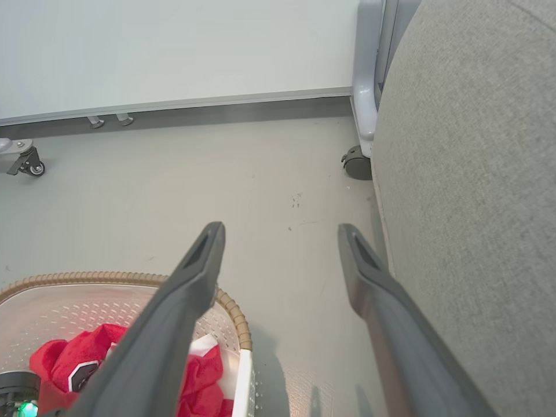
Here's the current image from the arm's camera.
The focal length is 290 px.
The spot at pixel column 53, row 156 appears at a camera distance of 69.4 centimetres.
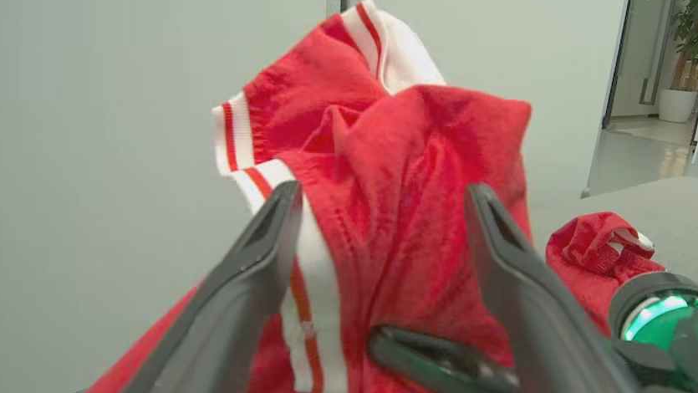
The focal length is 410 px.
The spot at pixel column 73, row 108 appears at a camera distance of 58.2 centimetres.
